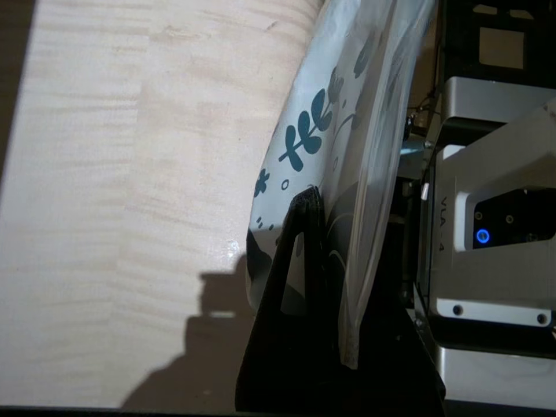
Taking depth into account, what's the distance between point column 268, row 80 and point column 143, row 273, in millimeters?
164
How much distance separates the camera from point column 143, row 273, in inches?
9.9
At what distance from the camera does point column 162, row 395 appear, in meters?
0.241
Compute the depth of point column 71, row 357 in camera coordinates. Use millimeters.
239
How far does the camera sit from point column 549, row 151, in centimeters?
25.7
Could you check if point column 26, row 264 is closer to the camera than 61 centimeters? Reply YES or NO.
YES
